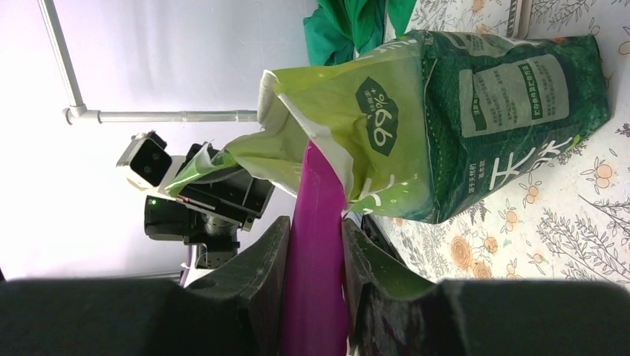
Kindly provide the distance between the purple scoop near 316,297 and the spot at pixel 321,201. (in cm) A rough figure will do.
Best guess: 4 cm.
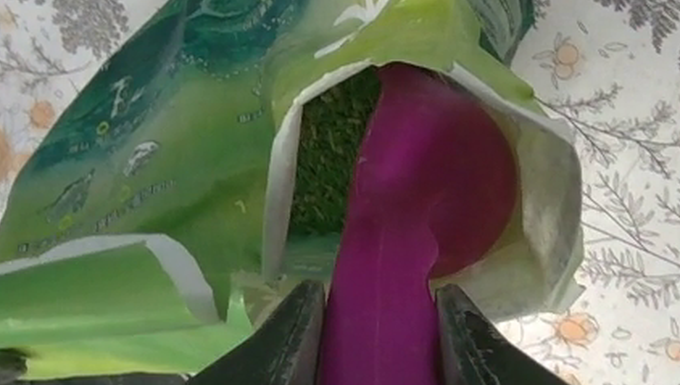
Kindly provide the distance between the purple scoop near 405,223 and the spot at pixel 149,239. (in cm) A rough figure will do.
Best guess: 7 cm.
